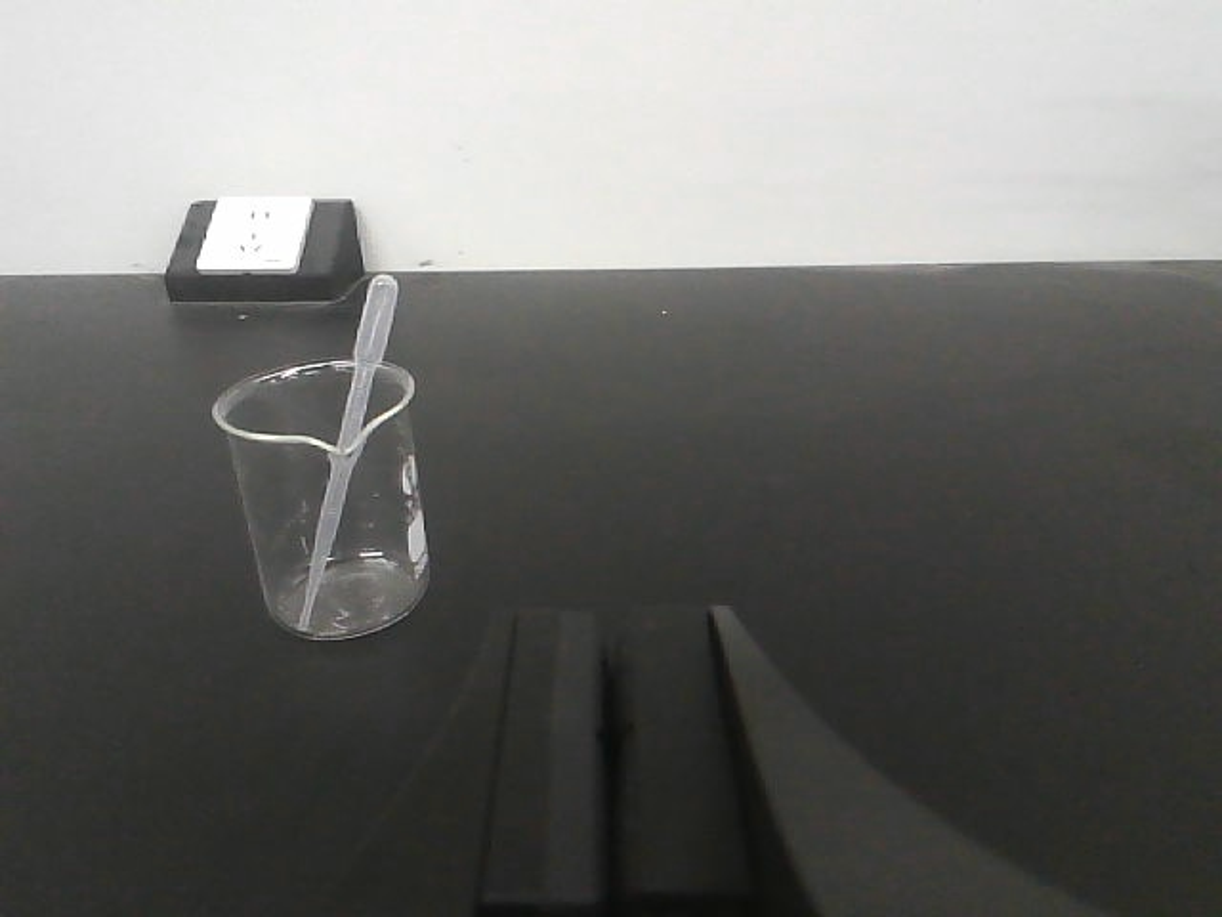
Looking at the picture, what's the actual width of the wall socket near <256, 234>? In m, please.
0.087 m.
